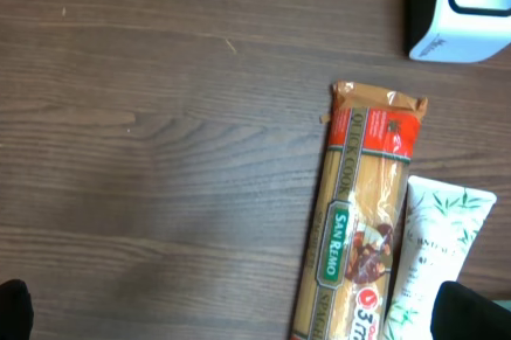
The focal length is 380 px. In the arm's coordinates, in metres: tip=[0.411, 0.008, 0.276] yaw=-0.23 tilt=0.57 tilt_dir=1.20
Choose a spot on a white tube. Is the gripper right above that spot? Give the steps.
White tube: pixel (448, 207)
Where the gripper would land: (200, 232)
Gap right in the picture ≈ 0.235 m
Gap up in the picture ≈ 0.027 m
Picture right, in the arm's axes = (cos(yaw), sin(yaw)) = (cos(-0.23), sin(-0.23)) = (0.974, -0.228)
Picture up, in the arm's axes = (-sin(yaw), cos(yaw)) = (0.228, 0.974)
Move = gap right × picture right + gap up × picture up = 0.235 × (0.974, -0.228) + 0.027 × (0.228, 0.974) = (0.235, -0.027) m
Goal = tip + move = (0.411, 0.008) + (0.235, -0.027) = (0.646, -0.019) m
Distance to move = √(0.235² + (-0.027)²) = 0.237 m
Lined up (within 0.02 m)? 0.237 ≥ 0.02, so no
